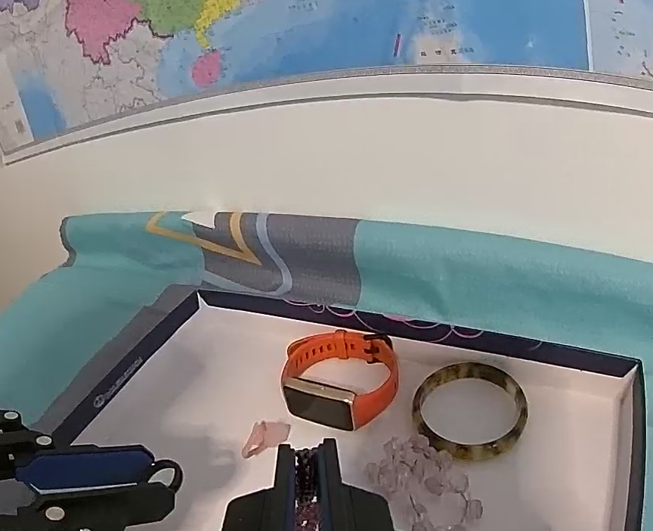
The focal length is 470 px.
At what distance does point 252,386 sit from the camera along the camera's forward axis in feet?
0.905

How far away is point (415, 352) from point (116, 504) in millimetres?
181

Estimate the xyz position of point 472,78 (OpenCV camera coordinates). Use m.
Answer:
(0.088, -0.116, 0.257)

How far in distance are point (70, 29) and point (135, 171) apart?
0.594ft

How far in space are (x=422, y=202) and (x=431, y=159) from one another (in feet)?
0.110

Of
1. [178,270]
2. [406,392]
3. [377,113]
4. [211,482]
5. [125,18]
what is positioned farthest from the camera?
[178,270]

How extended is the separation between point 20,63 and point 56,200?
0.211 meters

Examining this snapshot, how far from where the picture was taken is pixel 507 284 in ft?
0.950

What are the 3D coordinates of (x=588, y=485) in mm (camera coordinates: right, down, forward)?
(127, 98, 176)

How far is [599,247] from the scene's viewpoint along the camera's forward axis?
0.264 meters

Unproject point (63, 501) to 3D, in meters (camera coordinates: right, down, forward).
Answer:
(-0.092, 0.079, 0.127)

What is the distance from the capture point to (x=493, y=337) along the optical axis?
237mm

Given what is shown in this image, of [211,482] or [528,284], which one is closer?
[211,482]

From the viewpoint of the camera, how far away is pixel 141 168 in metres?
0.454

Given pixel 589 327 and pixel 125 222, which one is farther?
pixel 125 222

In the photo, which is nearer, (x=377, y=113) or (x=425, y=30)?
(x=425, y=30)

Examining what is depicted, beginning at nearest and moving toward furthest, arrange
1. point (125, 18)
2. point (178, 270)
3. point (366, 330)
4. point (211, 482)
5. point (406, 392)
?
point (211, 482), point (406, 392), point (366, 330), point (125, 18), point (178, 270)

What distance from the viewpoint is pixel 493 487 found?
188 mm

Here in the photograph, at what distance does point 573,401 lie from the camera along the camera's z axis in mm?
218

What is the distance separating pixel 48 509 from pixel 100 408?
14.6 centimetres

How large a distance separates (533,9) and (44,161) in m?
0.599

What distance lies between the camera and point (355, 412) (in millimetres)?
226

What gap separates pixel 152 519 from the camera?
150 mm
